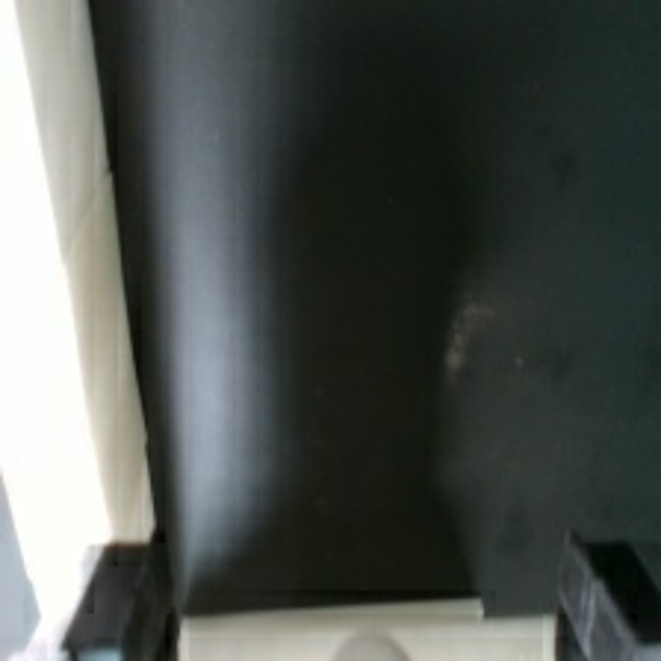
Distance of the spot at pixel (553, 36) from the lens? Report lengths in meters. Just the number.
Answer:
0.114
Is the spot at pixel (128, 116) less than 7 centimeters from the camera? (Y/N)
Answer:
N
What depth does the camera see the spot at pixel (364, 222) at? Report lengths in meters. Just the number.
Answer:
0.127
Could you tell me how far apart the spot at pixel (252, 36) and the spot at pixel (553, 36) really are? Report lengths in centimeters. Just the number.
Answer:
7.3
